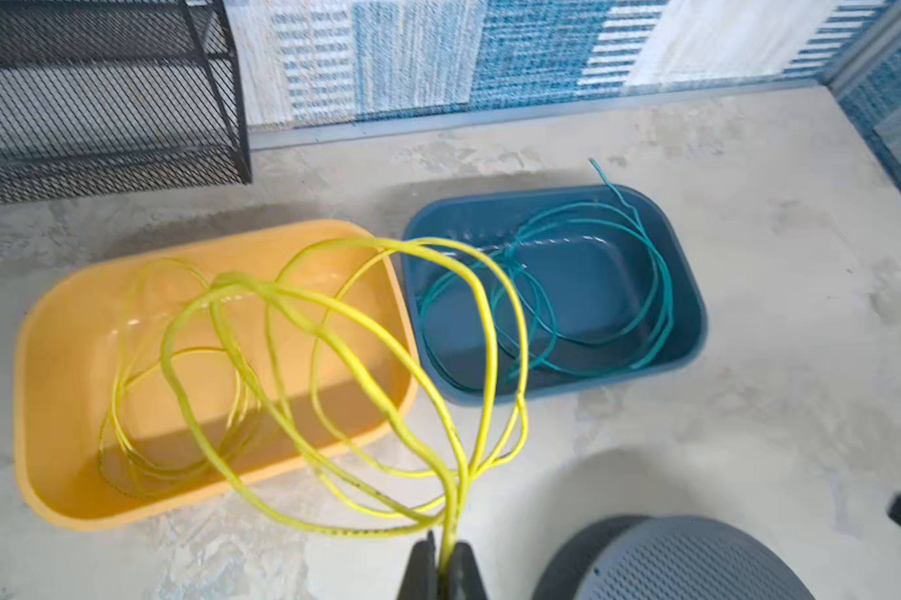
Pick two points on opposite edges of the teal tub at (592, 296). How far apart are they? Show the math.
Real size ≈ 16.5 cm
Opposite edges: (534, 191), (567, 388)
Apparent size = √((567 − 534)² + (388 − 191)²) = 200 px
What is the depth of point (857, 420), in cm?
42.9
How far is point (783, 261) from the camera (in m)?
0.488
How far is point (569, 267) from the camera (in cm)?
43.6
